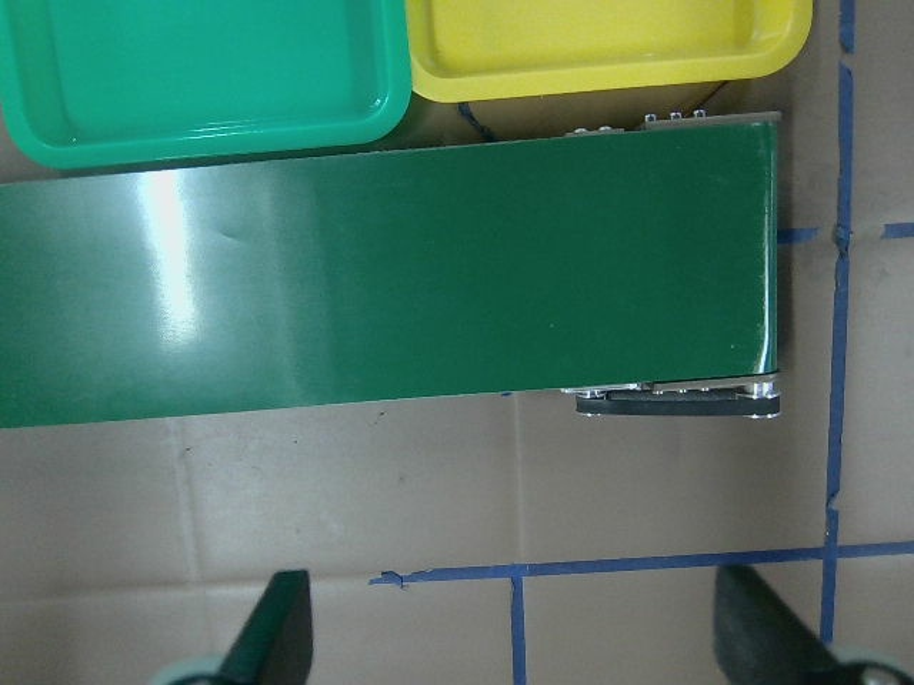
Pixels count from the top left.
Q: State the lateral offset of the green tray at (112, 82) with respect to the gripper tips.
[A] left by 248mm
[B] right by 248mm
A: A
Q: please estimate depth for the green tray at (112, 82)
[A] 443mm
[B] 268mm
A: A
Q: Vertically, in the tool's frame, how far is it from the tool tip's line to the green tray at (112, 82)?
[A] down by 207mm
[B] up by 207mm
A: B
